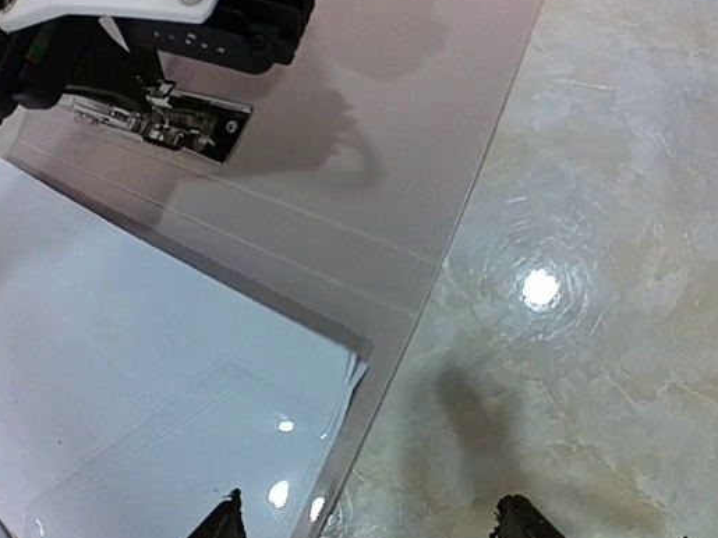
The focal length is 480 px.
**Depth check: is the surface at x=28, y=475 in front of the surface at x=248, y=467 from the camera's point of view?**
Nope

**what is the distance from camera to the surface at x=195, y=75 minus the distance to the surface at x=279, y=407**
~0.044 metres

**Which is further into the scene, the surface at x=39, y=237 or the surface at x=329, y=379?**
The surface at x=39, y=237

